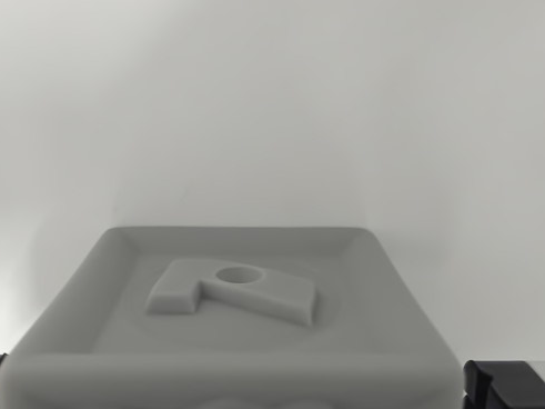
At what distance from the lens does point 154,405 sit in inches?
2.71

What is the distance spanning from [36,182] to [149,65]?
3.3cm

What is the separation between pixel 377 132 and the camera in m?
0.11

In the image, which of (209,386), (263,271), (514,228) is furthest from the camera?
(514,228)

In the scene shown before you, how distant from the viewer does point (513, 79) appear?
110 millimetres

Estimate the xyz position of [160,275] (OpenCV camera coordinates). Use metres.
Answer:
(-0.020, 0.013, 0.100)

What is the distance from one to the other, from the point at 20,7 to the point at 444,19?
0.08 m

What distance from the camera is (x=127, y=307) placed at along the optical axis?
0.09 metres

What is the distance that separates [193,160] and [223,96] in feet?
0.05

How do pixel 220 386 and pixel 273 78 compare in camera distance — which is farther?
pixel 273 78

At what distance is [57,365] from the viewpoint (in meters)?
0.07

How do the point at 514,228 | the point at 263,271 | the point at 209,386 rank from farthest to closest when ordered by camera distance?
1. the point at 514,228
2. the point at 263,271
3. the point at 209,386

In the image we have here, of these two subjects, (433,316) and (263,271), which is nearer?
(263,271)

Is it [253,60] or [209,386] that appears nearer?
[209,386]

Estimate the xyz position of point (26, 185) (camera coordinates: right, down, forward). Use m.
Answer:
(-0.049, -0.004, 0.112)

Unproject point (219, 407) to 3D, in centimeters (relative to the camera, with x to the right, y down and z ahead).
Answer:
(-0.7, 2.6, 7.0)

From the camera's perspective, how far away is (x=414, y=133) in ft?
0.37

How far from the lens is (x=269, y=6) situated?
4.14 inches

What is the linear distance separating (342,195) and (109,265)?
1.88 inches

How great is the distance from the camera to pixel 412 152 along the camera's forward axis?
4.46 inches

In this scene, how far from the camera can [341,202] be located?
4.54 inches

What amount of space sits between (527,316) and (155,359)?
3.47 inches
